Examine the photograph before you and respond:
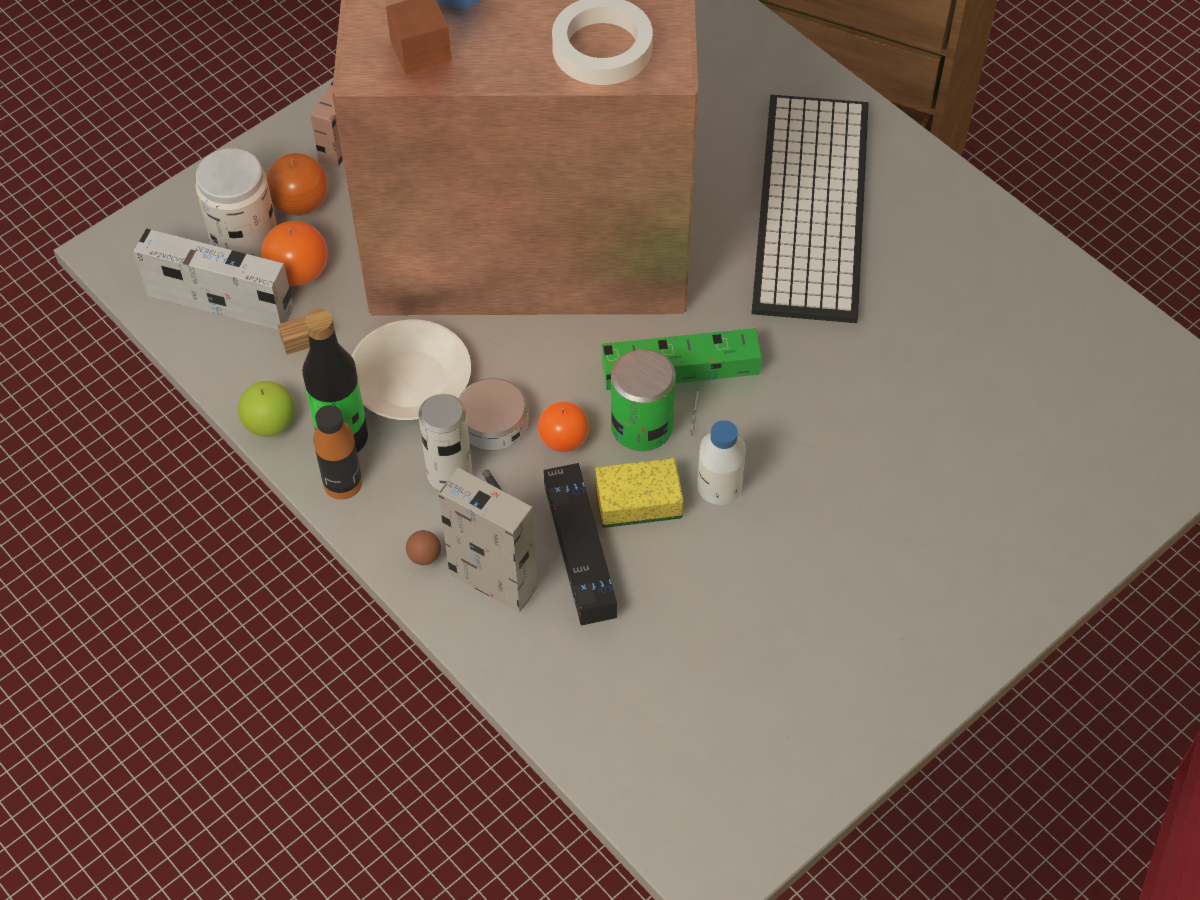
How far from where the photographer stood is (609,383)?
2.369 meters

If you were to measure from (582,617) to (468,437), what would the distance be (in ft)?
0.801

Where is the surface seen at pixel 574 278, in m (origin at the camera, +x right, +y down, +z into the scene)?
(-0.031, -0.206, 2.382)

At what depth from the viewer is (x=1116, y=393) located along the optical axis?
7.795 feet

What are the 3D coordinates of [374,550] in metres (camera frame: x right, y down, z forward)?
(-0.257, 0.115, 2.261)

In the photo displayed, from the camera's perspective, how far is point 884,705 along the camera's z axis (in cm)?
215.3

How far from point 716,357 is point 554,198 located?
0.918 ft

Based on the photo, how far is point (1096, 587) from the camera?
2.232 metres

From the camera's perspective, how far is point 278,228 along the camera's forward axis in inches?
95.61

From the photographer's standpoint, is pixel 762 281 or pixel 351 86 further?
pixel 762 281

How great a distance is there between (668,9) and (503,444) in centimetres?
53.4

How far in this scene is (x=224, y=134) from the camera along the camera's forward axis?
3.785 metres

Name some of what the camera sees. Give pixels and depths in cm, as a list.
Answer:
- keyboard (811, 210): 251.4 cm
- plate (409, 367): 239.5 cm

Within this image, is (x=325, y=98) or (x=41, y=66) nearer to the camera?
(x=325, y=98)

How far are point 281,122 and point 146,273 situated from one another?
32.3 centimetres

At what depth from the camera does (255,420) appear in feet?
7.554

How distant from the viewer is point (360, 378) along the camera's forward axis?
237.2cm

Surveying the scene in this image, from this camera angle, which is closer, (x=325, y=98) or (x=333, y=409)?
(x=333, y=409)
